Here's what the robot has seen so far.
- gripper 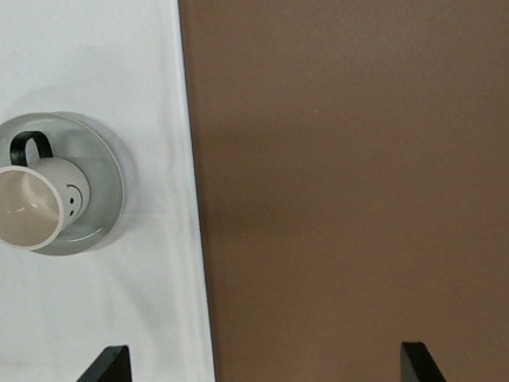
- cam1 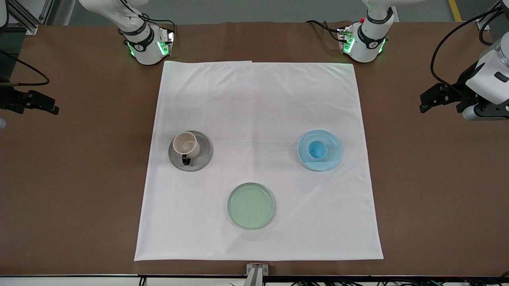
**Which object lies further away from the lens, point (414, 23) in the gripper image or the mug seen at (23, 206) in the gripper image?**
the mug seen at (23, 206) in the gripper image

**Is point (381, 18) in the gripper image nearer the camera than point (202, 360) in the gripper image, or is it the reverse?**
point (381, 18) in the gripper image

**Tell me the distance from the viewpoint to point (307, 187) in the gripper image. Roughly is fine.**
585 millimetres

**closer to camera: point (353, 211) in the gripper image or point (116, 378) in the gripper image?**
point (116, 378) in the gripper image

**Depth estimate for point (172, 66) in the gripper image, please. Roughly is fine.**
560 millimetres

